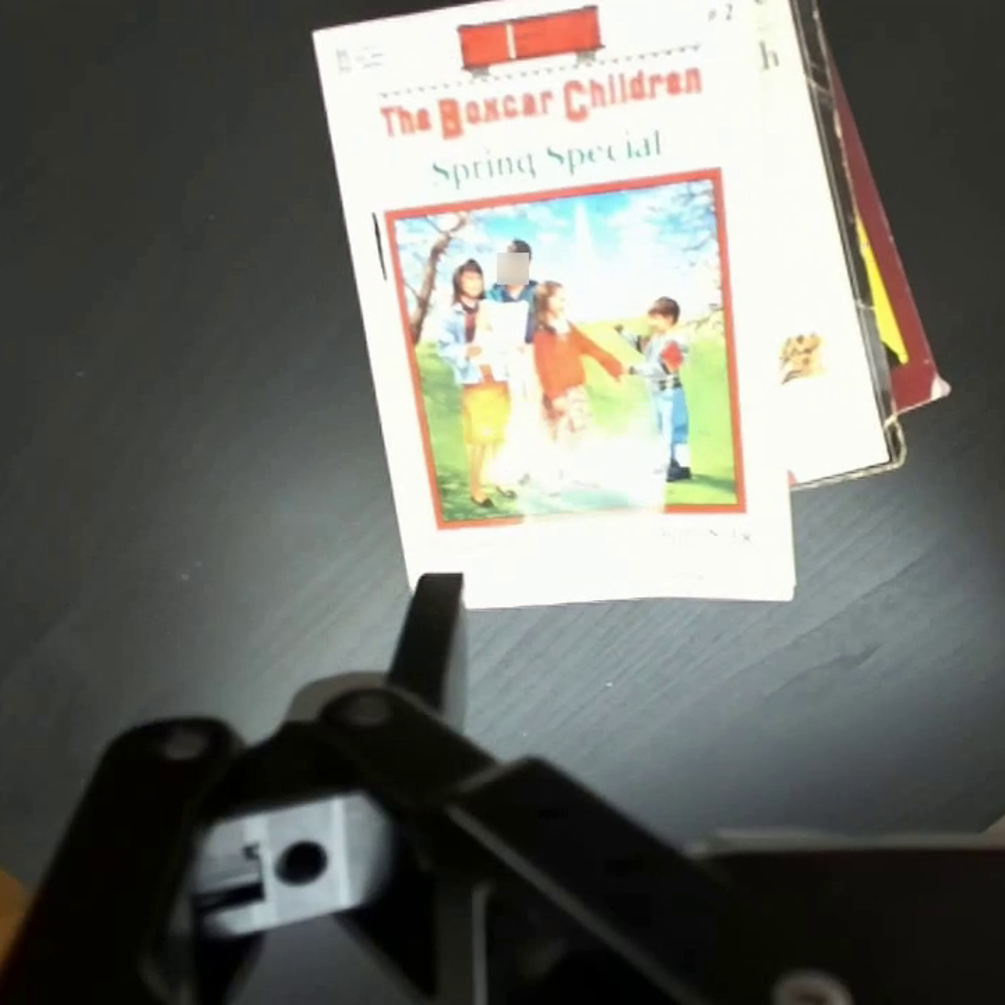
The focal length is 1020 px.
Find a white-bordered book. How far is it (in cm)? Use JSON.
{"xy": [542, 127], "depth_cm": 35.6}
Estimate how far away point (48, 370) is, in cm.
37.6
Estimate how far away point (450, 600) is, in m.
0.143
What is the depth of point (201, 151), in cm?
35.8
